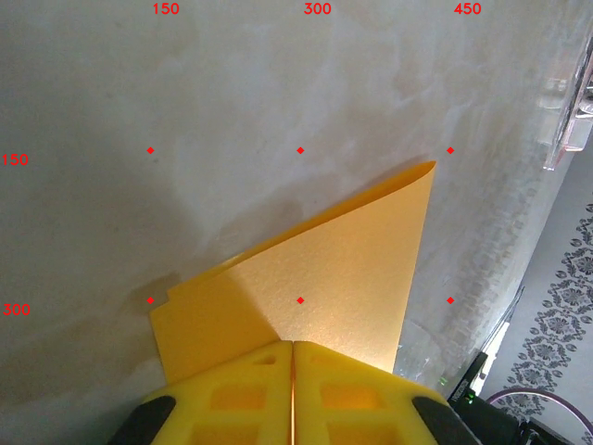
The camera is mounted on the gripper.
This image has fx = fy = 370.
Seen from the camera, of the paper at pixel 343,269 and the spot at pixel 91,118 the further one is the paper at pixel 343,269.
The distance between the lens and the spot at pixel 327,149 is three inches.
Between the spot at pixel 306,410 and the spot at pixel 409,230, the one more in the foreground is the spot at pixel 306,410.
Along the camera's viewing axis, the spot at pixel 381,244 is four inches out.
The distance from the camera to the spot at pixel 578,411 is twenty-four inches.
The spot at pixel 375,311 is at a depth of five inches.
